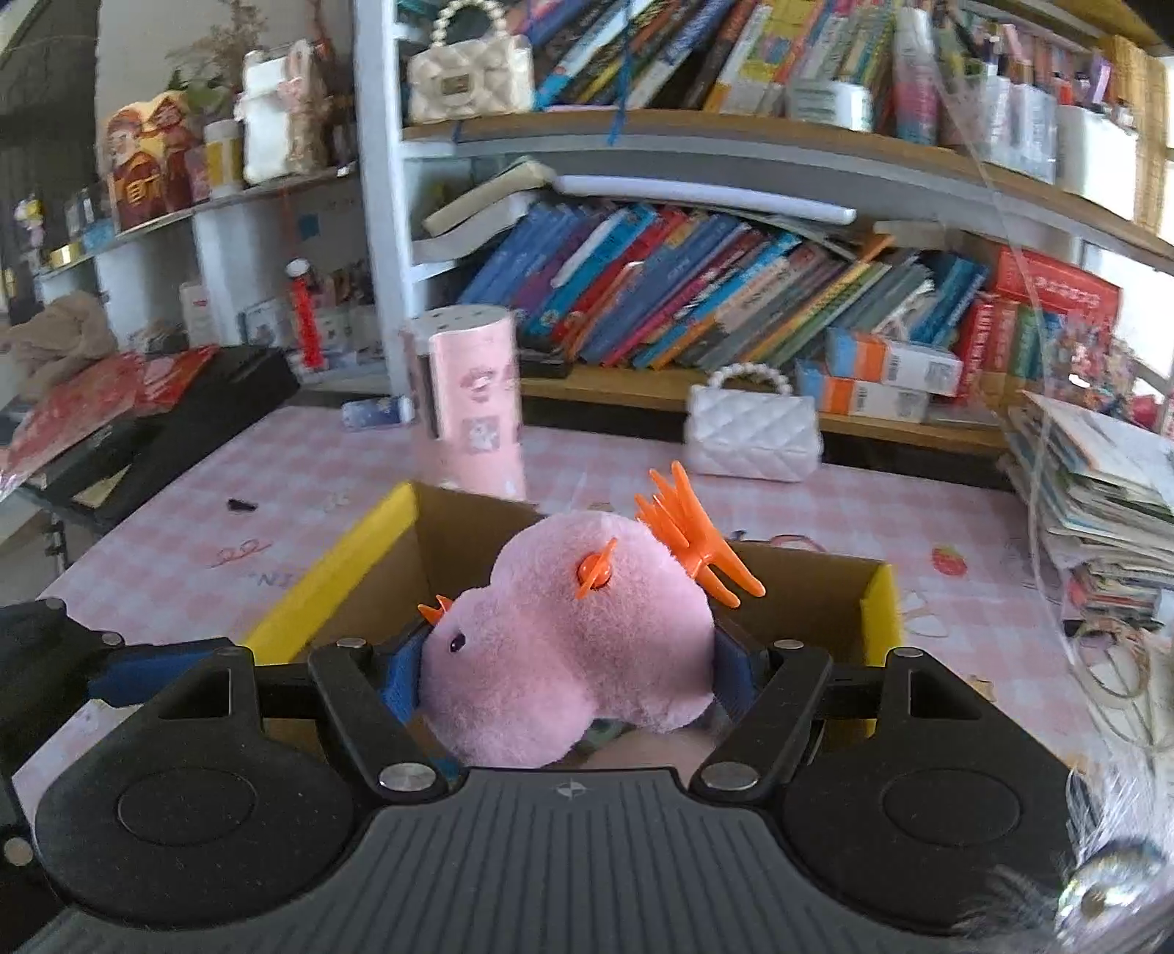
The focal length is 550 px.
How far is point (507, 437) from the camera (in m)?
0.411
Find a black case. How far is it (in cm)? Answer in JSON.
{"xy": [184, 412], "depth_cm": 57.6}
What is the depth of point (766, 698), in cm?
7.2
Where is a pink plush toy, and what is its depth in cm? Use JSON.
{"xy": [573, 639], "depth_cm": 10.6}
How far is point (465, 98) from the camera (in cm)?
43.2
